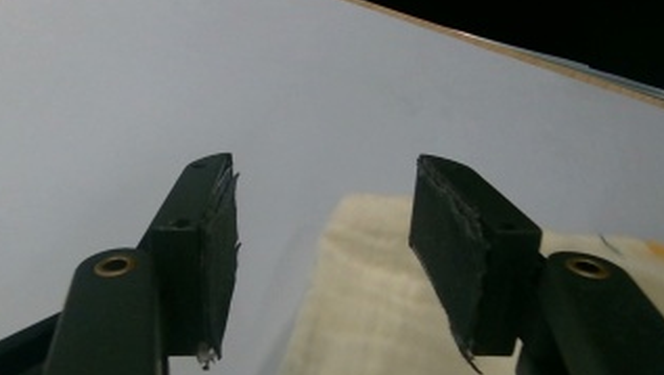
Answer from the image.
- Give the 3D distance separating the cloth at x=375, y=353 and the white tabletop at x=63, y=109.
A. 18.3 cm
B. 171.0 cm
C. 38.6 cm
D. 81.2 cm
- A
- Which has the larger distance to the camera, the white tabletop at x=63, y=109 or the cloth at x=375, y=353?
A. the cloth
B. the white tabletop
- B
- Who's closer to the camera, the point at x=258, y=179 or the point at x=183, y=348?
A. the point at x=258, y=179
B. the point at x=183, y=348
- B
